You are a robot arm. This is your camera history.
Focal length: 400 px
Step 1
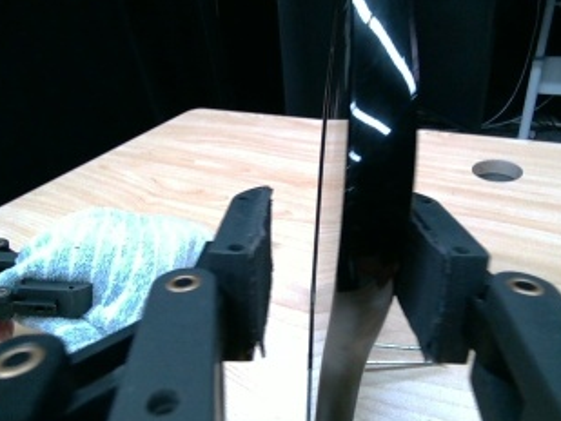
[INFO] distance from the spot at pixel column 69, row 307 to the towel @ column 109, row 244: 4.5 cm
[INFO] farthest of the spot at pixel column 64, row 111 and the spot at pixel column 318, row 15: the spot at pixel column 318, row 15
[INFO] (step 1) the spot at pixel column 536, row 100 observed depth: 162.2 cm
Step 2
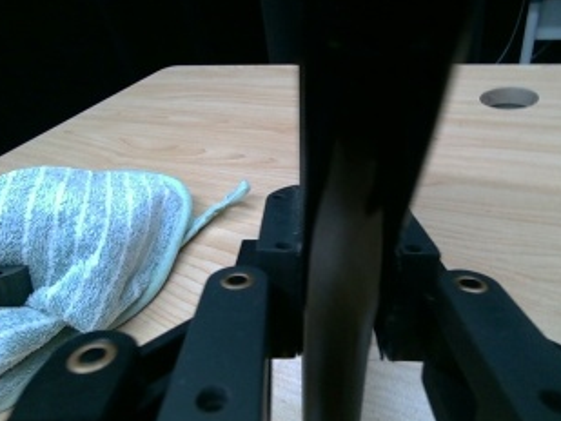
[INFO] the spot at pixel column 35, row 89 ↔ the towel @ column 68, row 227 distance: 103.9 cm
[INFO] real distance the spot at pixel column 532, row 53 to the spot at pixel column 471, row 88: 140.9 cm
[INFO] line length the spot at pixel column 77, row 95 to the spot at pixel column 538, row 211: 123.8 cm
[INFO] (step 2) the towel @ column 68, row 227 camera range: 22.0 cm
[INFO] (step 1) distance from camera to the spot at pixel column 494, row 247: 31.5 cm
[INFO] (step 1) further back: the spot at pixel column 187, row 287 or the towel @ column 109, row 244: the towel @ column 109, row 244
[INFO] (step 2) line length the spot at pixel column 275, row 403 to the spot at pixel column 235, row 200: 16.6 cm
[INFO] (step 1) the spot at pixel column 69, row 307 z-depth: 25.1 cm
